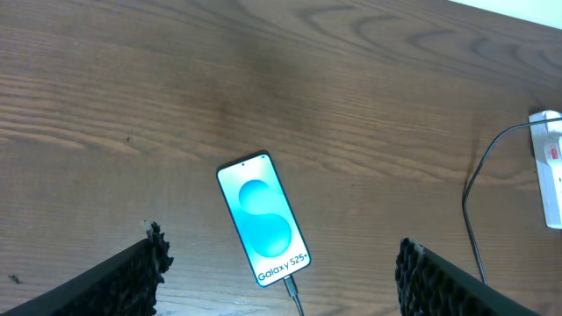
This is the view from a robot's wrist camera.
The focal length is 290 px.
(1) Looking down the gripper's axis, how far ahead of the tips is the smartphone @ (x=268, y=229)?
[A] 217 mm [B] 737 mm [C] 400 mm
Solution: A
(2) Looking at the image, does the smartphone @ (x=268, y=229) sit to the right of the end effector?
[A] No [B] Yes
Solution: A
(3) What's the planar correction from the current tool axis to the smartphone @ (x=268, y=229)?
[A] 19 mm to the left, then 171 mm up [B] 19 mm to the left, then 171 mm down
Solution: B
